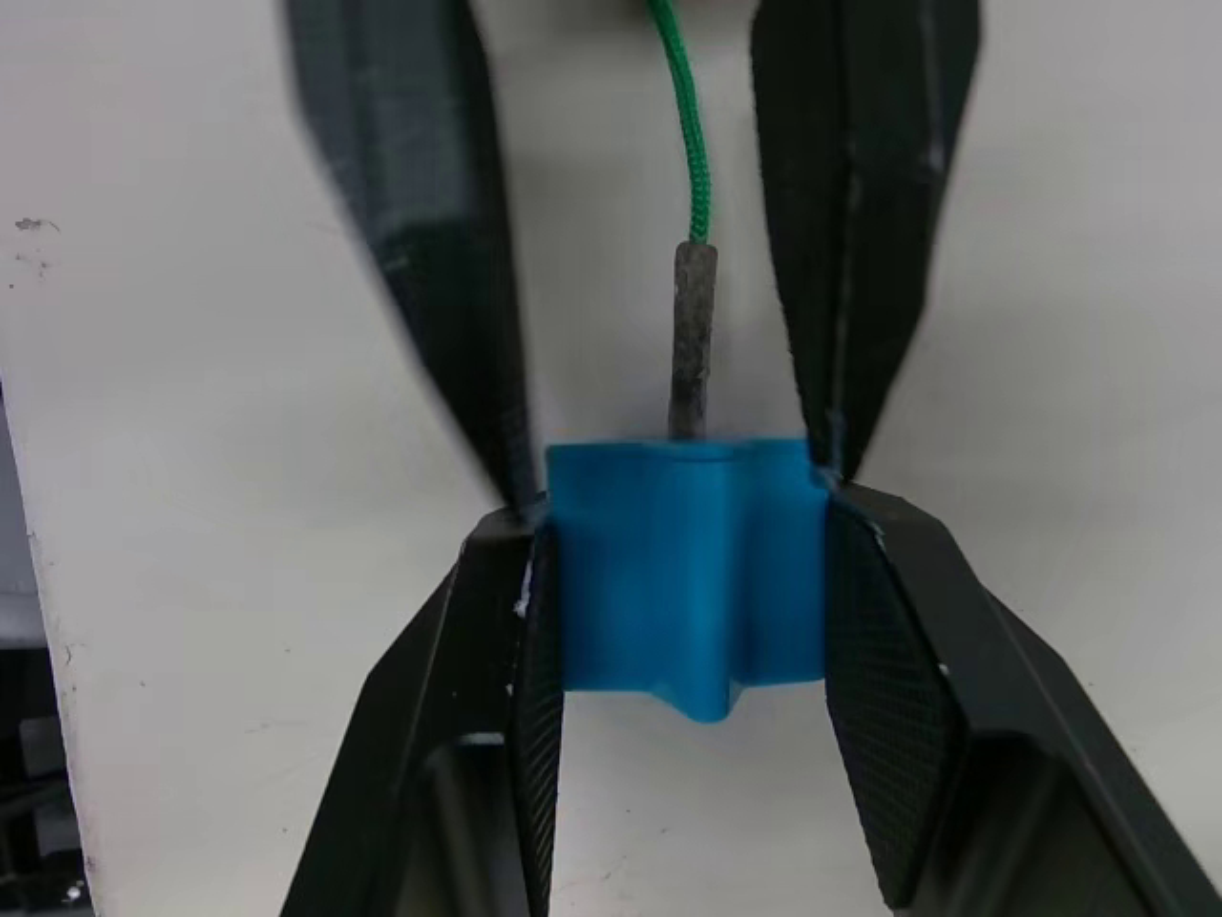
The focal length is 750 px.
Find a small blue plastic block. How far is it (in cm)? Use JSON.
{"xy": [690, 539], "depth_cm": 8.0}
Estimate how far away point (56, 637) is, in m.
0.111
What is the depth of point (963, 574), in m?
0.069
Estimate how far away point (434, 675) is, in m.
0.064
